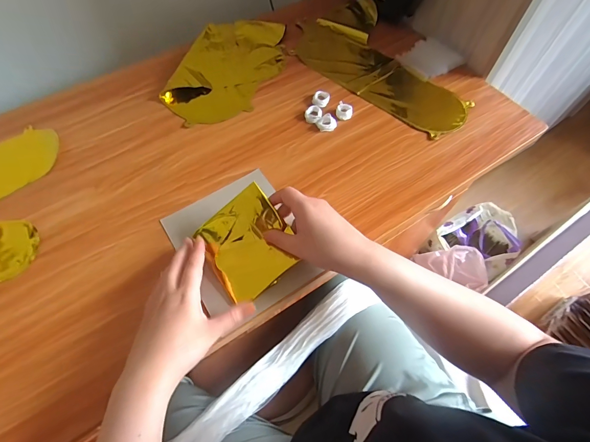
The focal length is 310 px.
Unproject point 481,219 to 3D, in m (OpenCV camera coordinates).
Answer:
(0.641, -0.004, 1.084)

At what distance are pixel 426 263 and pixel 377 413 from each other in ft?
2.201

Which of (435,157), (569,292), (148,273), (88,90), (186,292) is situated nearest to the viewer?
(186,292)

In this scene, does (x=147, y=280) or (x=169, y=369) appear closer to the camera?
(x=169, y=369)

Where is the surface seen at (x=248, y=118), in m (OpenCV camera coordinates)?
(-0.080, -0.176, 0.537)

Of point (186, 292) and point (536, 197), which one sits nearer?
point (186, 292)

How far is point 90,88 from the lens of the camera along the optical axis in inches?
23.72

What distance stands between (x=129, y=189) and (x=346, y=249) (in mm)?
338

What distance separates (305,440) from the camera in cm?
47.5

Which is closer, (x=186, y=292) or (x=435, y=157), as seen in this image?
(x=186, y=292)

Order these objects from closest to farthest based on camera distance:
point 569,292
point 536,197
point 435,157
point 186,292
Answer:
1. point 186,292
2. point 435,157
3. point 569,292
4. point 536,197

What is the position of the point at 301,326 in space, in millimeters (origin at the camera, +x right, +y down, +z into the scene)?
(12, 201, 599)

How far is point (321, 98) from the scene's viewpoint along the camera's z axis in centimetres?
55.3

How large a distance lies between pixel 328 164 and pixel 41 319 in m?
0.433

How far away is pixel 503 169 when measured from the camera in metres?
1.268

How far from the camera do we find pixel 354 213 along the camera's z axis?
0.452 metres

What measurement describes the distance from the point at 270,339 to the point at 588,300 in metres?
0.626

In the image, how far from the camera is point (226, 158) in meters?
0.497

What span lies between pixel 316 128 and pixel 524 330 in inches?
15.58

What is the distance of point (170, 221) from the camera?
0.446 m

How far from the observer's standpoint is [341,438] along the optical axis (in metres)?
0.415

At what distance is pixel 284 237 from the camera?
39.7 centimetres

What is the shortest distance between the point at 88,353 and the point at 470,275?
89.7cm
